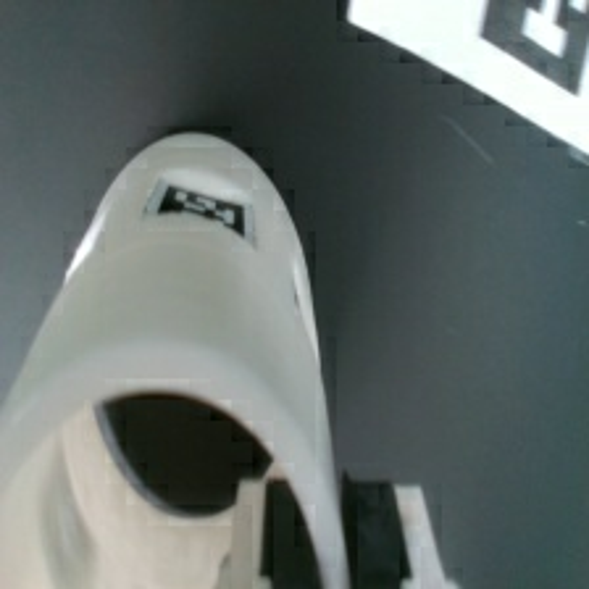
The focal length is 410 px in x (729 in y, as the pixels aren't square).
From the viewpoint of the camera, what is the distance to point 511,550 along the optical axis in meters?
0.198

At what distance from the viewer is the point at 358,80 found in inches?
6.54

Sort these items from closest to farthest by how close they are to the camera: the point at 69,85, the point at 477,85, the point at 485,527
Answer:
the point at 69,85, the point at 477,85, the point at 485,527

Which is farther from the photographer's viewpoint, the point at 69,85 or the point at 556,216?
the point at 556,216

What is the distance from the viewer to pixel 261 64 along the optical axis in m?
0.160

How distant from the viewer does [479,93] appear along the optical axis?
0.173m

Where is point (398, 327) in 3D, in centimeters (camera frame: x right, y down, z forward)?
(4.3, 0.9, 17.9)

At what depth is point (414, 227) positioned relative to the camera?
0.175 m

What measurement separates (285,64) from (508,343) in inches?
4.73

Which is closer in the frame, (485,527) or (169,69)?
(169,69)

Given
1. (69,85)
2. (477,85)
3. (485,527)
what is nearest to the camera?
(69,85)

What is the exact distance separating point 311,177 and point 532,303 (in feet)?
0.344

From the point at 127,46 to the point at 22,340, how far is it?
0.075 metres

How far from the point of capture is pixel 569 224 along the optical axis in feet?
0.607

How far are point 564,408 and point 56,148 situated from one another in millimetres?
224

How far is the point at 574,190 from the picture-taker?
0.603ft

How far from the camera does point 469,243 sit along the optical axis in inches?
7.06

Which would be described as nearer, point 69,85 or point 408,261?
point 69,85

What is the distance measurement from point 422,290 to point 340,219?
0.040 m

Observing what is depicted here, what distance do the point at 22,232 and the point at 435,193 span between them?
6.37 inches

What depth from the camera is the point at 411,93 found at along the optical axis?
170 millimetres

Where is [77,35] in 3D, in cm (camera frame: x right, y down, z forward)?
(-8.0, -5.2, 15.1)

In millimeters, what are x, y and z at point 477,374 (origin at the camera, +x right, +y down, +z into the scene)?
(80, 21, 186)
